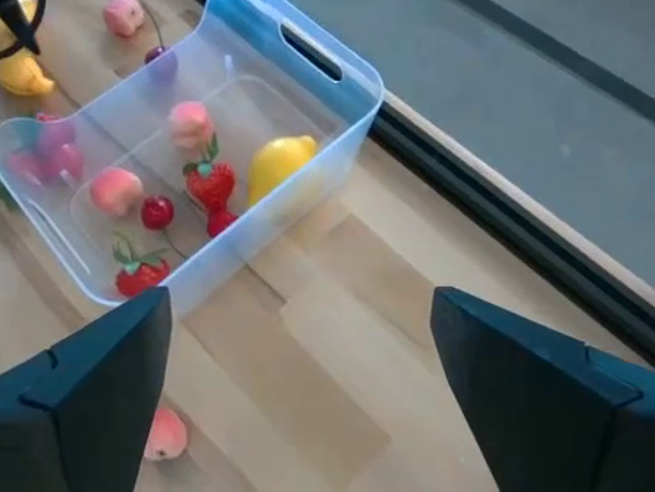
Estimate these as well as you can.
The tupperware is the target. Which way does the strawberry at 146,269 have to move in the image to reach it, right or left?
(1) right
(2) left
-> (1) right
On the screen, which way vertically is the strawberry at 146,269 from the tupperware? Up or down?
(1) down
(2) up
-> (1) down
